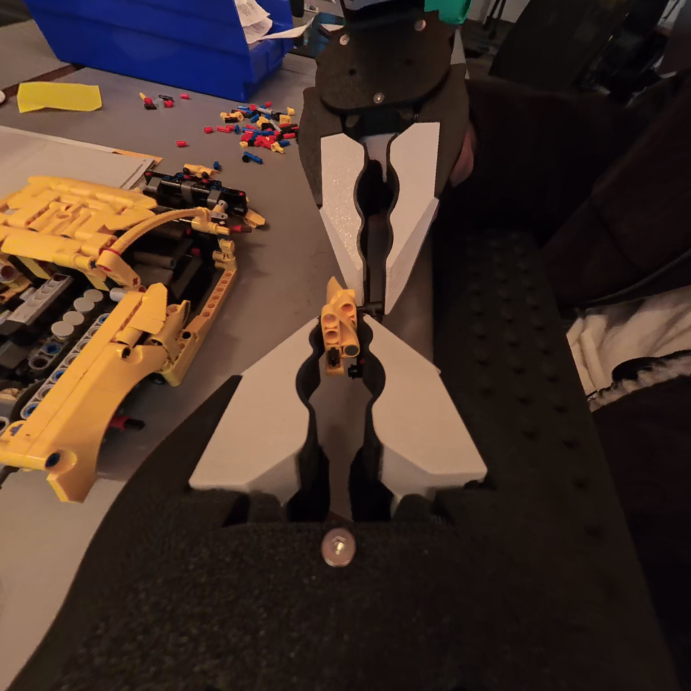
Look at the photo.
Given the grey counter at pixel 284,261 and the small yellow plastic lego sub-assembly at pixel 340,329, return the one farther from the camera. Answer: The grey counter
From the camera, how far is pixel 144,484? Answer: 6.3 cm
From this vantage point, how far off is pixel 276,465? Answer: 6.7 cm
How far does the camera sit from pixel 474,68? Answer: 107.1 cm
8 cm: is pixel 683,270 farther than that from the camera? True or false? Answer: True
